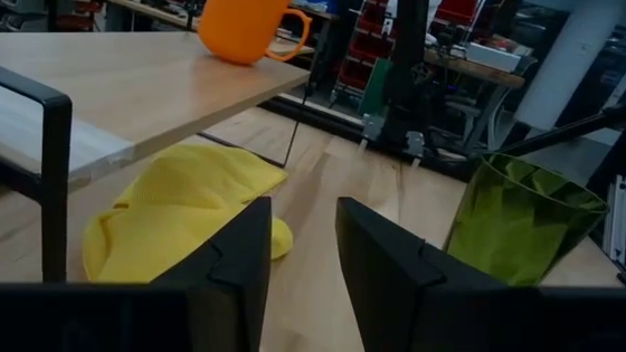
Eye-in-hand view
Prompt: Which horizontal and vertical shift centers the end effector on the orange mug, in metres? Leave out the unit. Count right and down as positive.
Response: -0.045, -0.069

Prompt: Project the fingertip-to-orange mug vector onto the approach axis: how long is it, in metres? Leave out the unit.
Response: 0.319

Prompt: The green tumbler sideways from the fingers: how far, in metres? Leave out the unit. Use signs: + is right.
Response: 0.173

Prompt: What's the range from the camera to the green tumbler, in metres? Leave out the unit.
Response: 0.261

